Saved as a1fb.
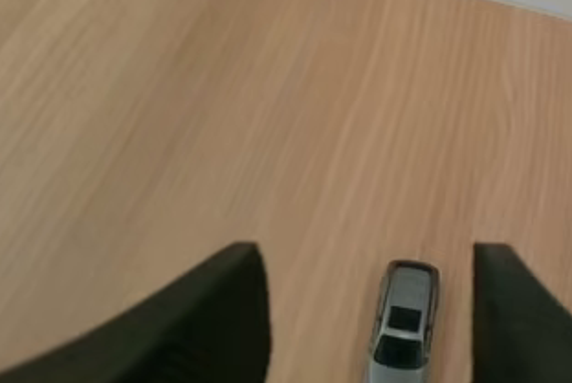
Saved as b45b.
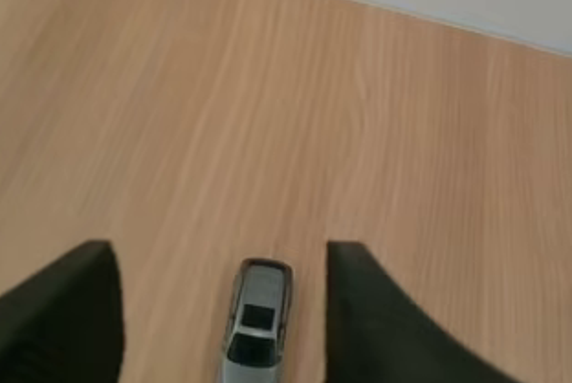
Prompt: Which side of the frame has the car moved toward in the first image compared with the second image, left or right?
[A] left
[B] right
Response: B

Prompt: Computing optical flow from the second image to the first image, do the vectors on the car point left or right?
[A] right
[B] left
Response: A

